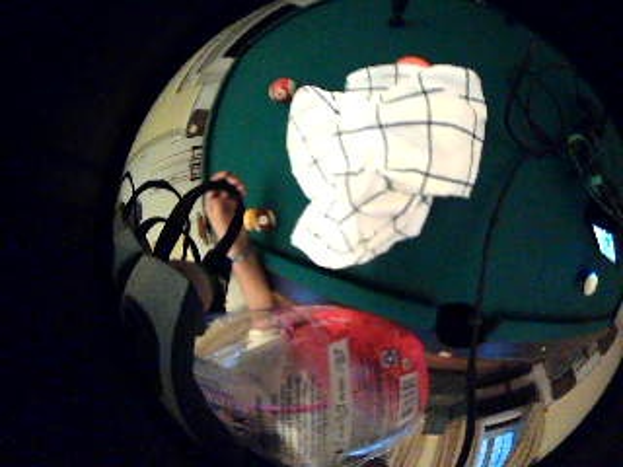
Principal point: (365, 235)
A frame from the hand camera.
What's the camera's distance to the surface at 425,121? In centimeters, please. -> 15.1 cm.
Depth-wise, which is further back, the surface at 291,181 or the surface at 454,271? -> The surface at 291,181.
Tell me the distance between the surface at 423,304 and the surface at 435,135. In centimeters, please. -> 25.8 cm.
Estimate depth: the surface at 423,304. In centimeters, please. -> 24.8 cm.
